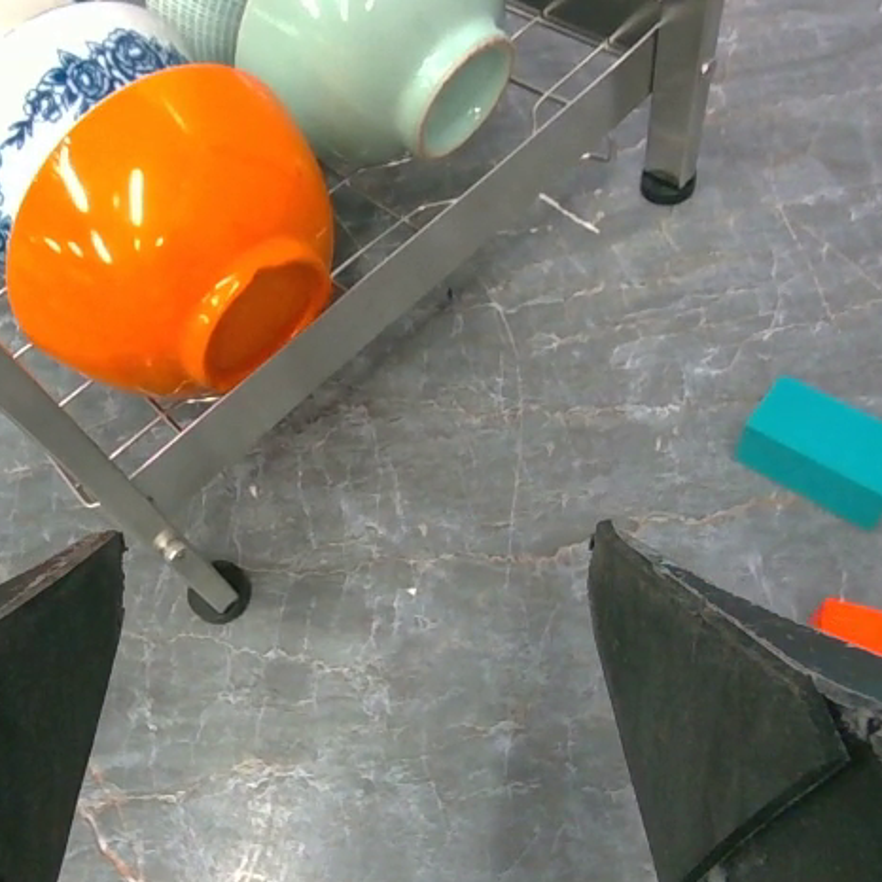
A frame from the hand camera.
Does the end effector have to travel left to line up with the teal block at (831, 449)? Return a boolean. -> false
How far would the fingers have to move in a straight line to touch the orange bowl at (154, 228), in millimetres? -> around 127mm
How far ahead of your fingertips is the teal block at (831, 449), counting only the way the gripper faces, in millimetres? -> around 86mm
